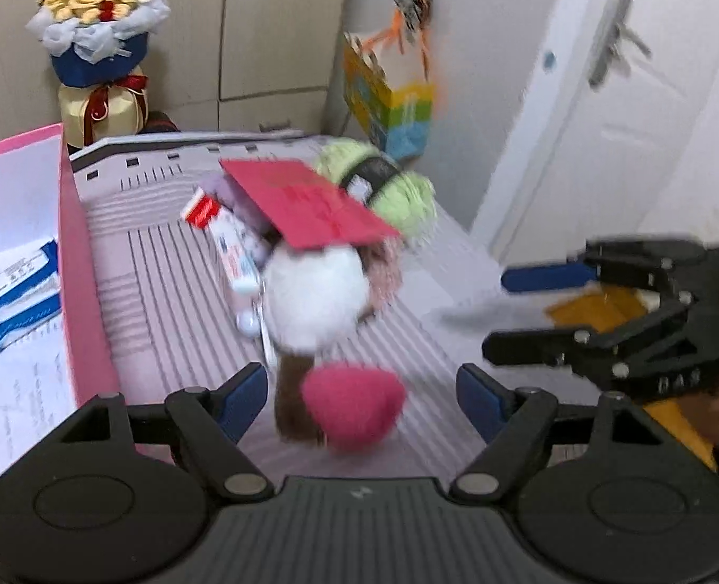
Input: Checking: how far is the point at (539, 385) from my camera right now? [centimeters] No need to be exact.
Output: 30
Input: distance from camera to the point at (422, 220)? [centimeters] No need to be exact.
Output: 35
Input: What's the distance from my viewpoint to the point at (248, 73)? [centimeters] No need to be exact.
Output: 91
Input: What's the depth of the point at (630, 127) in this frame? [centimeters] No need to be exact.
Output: 76
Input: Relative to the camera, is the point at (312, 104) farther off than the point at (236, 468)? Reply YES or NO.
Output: YES
